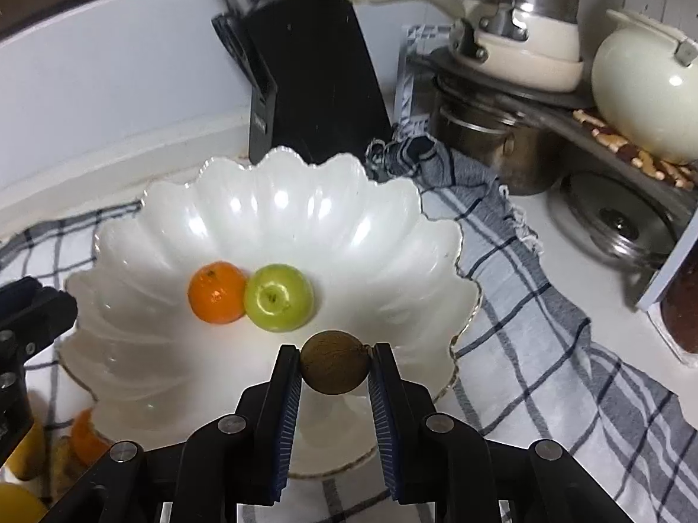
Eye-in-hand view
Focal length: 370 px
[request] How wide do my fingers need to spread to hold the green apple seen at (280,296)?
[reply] 1.9 inches
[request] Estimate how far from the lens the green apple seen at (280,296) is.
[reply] 9.4 inches
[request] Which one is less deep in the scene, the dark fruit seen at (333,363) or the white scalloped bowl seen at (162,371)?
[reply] The dark fruit
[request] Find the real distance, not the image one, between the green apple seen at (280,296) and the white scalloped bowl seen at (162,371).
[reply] 4.1 inches
